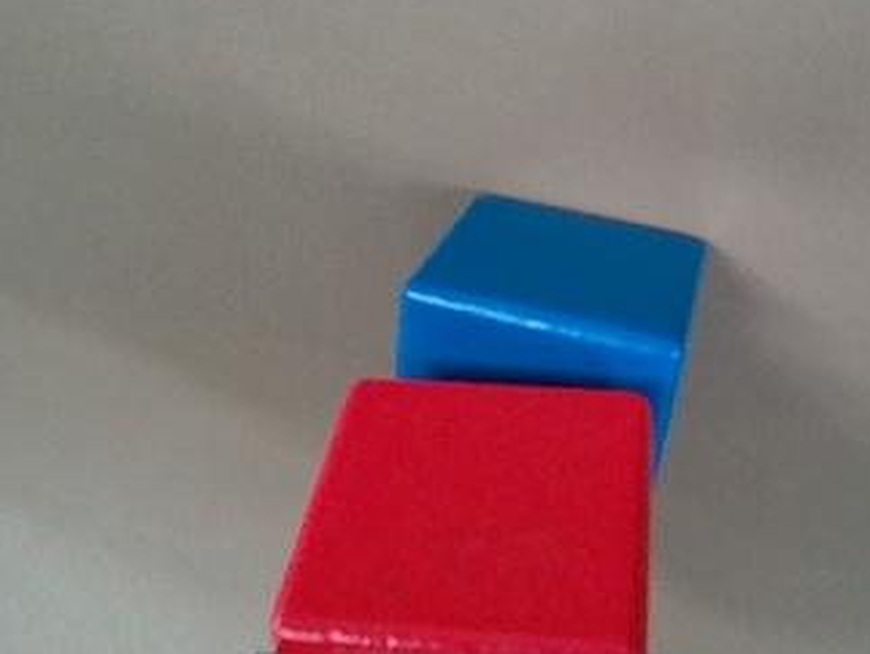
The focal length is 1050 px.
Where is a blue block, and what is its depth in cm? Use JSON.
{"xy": [530, 293], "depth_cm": 17.9}
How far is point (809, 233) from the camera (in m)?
0.205
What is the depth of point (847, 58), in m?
0.189
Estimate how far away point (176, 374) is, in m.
0.256
